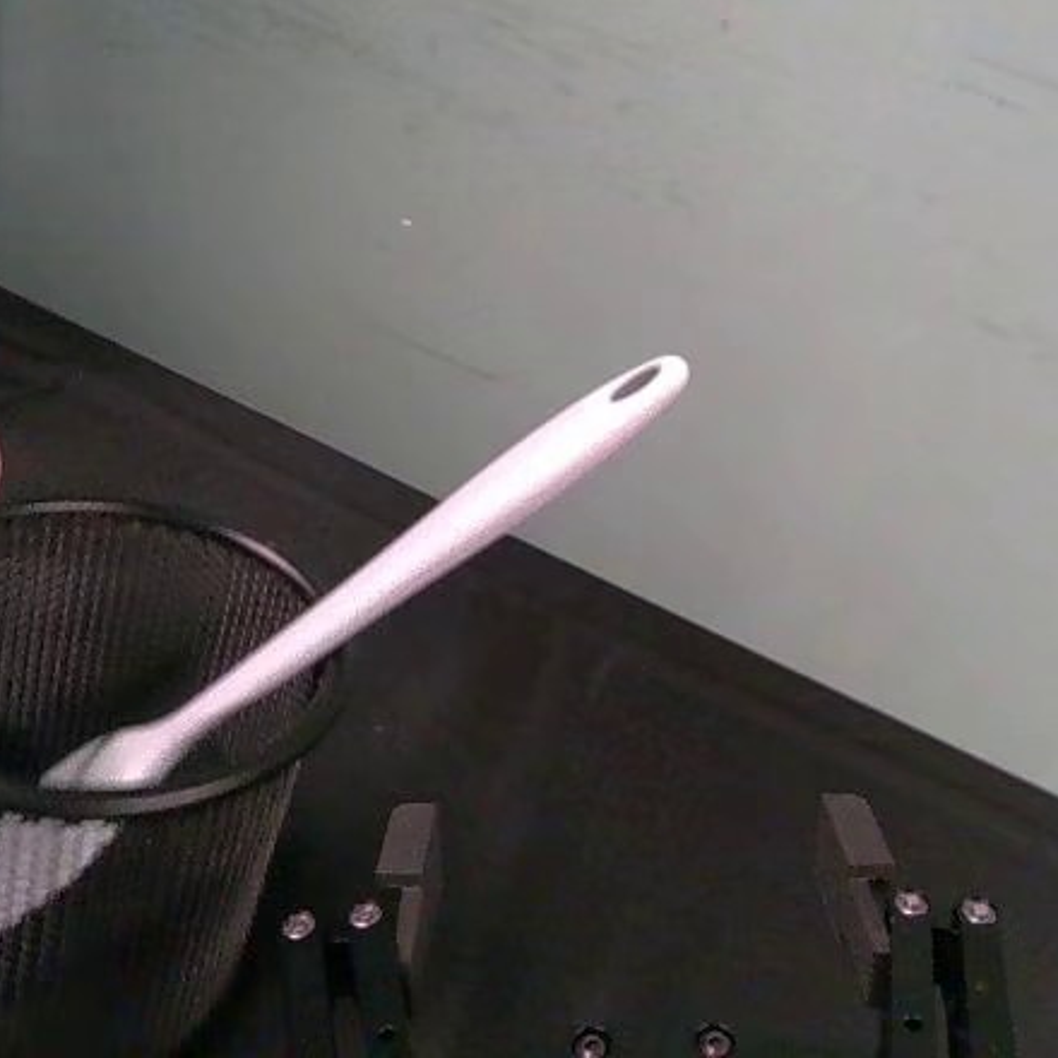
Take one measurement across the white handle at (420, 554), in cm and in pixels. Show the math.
Real size ≈ 13.0 cm
Opposite edges: (171, 738), (685, 361)
Size in the image = √((685 - 171)² + (738 - 361)²) = 637 px
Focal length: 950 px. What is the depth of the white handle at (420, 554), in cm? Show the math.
Distance = focal length · real size / size in the image = 950 · 13.0 / 637 = 19.4 cm
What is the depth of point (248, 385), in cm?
84.1
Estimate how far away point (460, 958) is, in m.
0.273
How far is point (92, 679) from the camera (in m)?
0.219
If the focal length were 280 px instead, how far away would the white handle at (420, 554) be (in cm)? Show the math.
Distance = focal length · real size / size in the image = 280 · 13.0 / 637 = 5.7 cm
